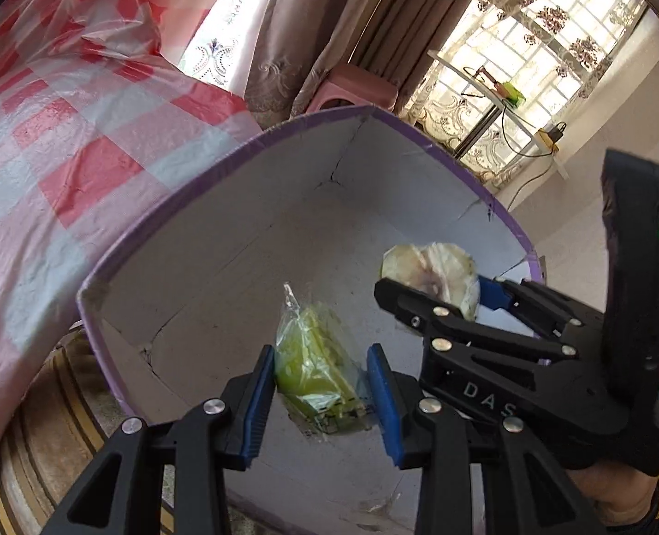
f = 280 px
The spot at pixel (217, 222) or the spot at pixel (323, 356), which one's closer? spot at pixel (323, 356)
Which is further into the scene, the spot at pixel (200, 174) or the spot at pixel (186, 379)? spot at pixel (186, 379)
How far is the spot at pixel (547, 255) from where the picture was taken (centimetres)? 99.6
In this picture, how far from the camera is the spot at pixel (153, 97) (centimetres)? 15.9
